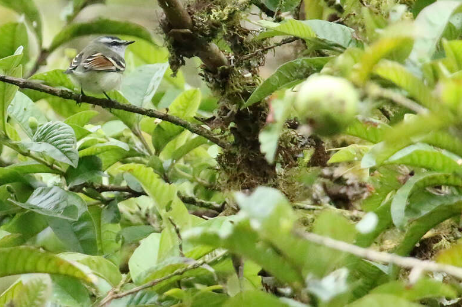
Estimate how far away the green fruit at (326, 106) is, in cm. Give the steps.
Edge pixels: (292, 106), (360, 106)
Real span ≈ 6.3 cm
Span in pixels = 360 − 292 = 68 px
Focal length ≈ 9200 px
Depth = focal length × real span ÷ span in pixels = 9200 × 6.3 ÷ 68 = 852.4 cm
